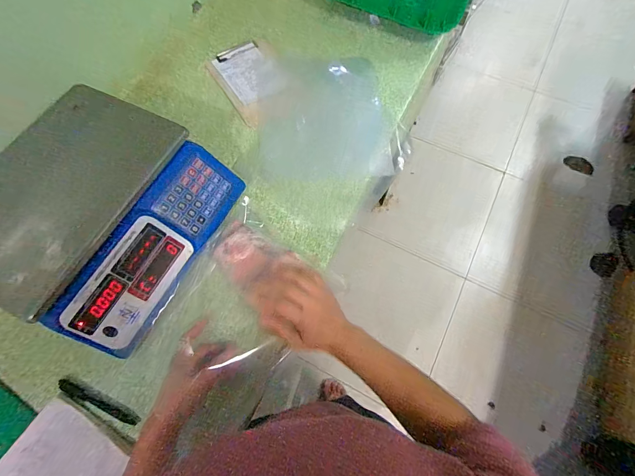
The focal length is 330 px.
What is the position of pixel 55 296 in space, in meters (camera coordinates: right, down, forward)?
(-0.336, 0.075, 0.420)

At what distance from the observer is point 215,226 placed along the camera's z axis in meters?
0.55

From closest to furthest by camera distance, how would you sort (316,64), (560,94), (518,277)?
(316,64) < (518,277) < (560,94)

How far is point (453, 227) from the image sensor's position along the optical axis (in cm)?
147.9

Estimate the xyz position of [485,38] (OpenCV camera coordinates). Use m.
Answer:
(0.871, -1.037, 1.704)

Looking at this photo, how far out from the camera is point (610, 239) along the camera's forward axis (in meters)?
1.39

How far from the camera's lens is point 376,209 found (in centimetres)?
148.2

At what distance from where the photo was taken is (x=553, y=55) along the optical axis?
73.72 inches

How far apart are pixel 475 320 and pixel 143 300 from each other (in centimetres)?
118.4

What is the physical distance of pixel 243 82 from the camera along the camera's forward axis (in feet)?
2.29

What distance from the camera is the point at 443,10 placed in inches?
28.83

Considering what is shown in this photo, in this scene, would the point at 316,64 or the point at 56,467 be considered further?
the point at 316,64

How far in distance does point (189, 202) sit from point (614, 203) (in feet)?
5.77

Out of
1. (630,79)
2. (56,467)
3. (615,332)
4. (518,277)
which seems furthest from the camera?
(630,79)

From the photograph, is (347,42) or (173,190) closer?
(173,190)

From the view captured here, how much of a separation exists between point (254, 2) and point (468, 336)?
4.206ft

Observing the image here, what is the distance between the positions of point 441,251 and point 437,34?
89.5cm

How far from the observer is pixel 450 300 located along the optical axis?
1304 millimetres

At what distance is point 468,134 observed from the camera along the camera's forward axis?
1.79 metres

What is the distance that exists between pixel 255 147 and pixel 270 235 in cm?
19.2

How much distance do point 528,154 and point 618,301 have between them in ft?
2.67

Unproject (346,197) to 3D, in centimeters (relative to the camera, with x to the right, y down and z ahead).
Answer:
(5.2, -7.3, 59.3)

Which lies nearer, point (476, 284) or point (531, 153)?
point (476, 284)
